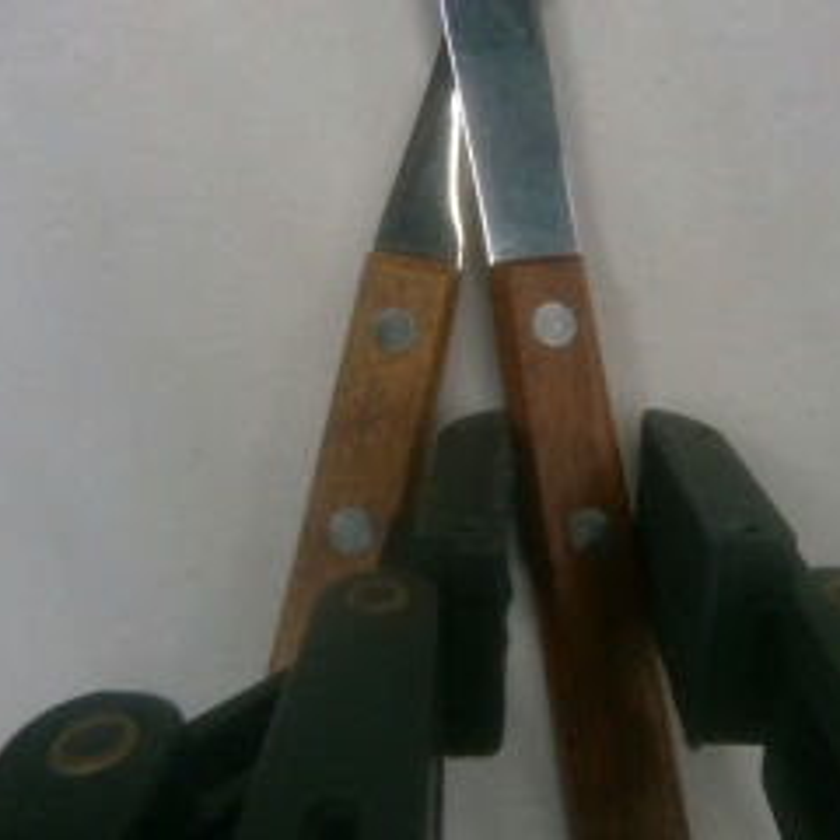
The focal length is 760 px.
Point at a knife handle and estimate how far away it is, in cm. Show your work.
Position in the image: (617, 764)
Edges: (529, 562), (632, 543)
Size in the image = √((632 - 529)² + (562 - 543)²) = 105 px
Real size ≈ 1.3 cm
Distance = focal length · real size / size in the image = 760 · 1.3 / 105 = 9.4 cm
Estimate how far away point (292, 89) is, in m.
0.117
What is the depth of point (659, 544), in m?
0.083
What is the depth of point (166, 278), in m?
0.116
